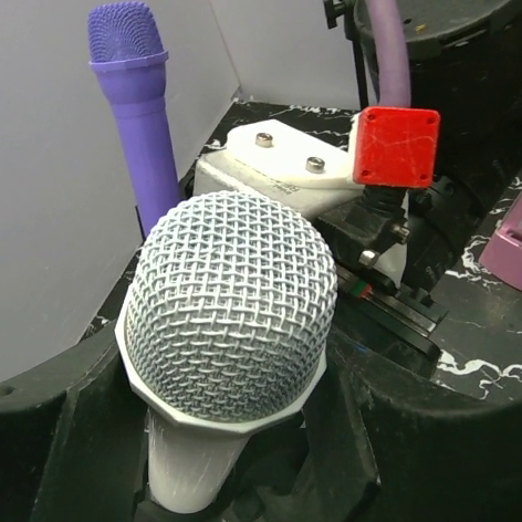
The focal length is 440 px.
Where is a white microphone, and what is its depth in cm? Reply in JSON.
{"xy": [222, 329], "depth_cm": 8.3}
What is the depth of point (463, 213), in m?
0.19
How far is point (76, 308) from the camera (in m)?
0.68
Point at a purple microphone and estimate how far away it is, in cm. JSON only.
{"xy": [129, 56], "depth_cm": 25.8}
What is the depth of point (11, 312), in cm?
58.7
